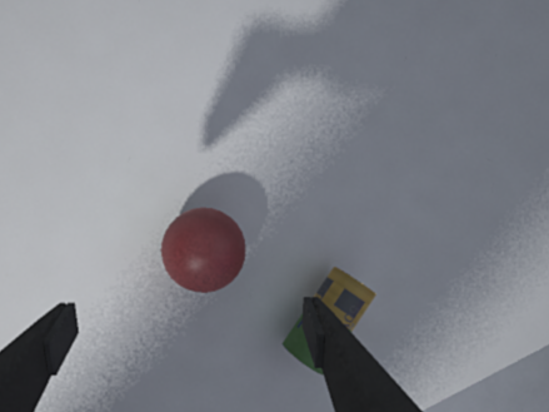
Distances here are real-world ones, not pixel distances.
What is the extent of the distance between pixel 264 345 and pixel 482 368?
0.470 feet

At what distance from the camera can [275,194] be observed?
0.233 meters

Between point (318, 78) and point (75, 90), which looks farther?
point (318, 78)

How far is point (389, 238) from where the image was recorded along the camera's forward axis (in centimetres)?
25.6

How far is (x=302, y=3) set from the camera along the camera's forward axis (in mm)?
227

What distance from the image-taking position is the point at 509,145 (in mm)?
275

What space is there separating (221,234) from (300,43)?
11.1cm

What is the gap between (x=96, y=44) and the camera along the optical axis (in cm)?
19.9

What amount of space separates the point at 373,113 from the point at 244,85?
0.074 m

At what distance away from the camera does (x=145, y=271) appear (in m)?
0.216

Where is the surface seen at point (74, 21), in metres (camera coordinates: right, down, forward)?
(-0.093, -0.085, 0.195)

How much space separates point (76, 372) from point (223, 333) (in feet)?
0.248

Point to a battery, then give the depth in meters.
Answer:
(342,302), 0.223 meters

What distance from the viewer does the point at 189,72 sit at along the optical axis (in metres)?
0.213

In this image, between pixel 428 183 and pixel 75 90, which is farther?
pixel 428 183

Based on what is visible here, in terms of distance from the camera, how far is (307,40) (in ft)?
0.755

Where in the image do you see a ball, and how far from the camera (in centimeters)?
(203, 249), 18.4 centimeters

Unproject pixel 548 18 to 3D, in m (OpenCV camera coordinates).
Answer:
(0.160, -0.110, 0.274)
